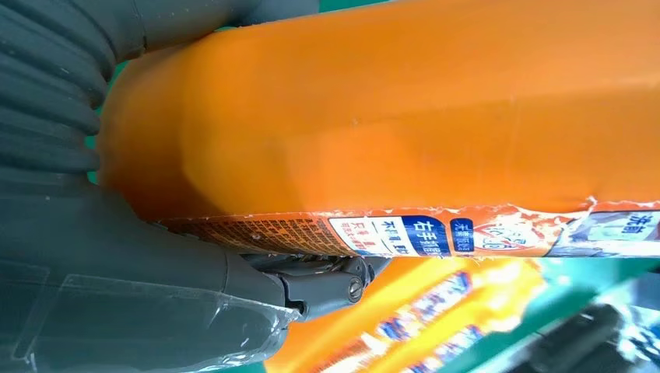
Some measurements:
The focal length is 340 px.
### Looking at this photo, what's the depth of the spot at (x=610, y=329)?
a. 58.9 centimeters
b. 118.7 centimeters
a

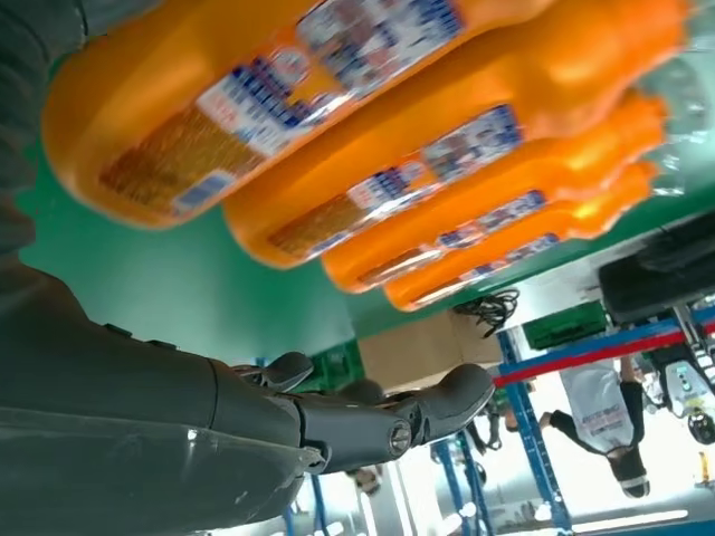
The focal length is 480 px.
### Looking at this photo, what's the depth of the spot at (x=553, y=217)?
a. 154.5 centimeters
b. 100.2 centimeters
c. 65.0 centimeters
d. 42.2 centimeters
d

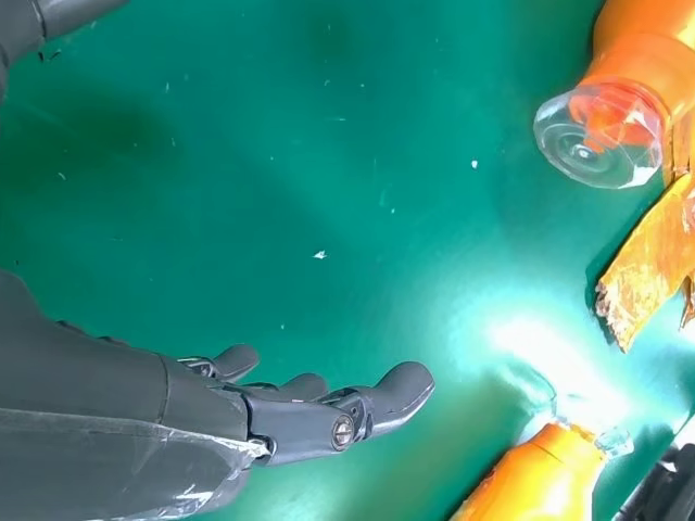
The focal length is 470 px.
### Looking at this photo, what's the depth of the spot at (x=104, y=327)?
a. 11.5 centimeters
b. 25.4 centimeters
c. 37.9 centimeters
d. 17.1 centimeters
d

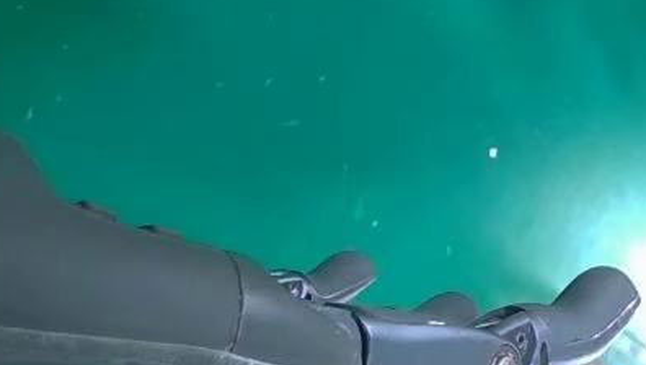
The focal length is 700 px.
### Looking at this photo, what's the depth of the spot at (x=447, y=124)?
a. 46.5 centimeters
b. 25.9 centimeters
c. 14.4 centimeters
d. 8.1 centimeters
b

